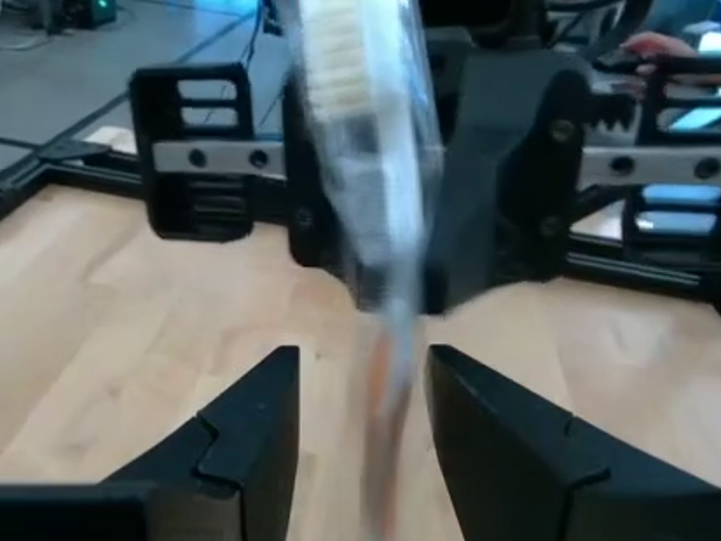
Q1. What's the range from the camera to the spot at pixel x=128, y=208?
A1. 58.0 centimetres

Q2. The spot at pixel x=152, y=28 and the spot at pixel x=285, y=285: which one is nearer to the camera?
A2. The spot at pixel x=285, y=285

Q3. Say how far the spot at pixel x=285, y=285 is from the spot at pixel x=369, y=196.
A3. 43.2 centimetres

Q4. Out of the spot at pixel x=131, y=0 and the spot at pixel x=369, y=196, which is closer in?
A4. The spot at pixel x=369, y=196

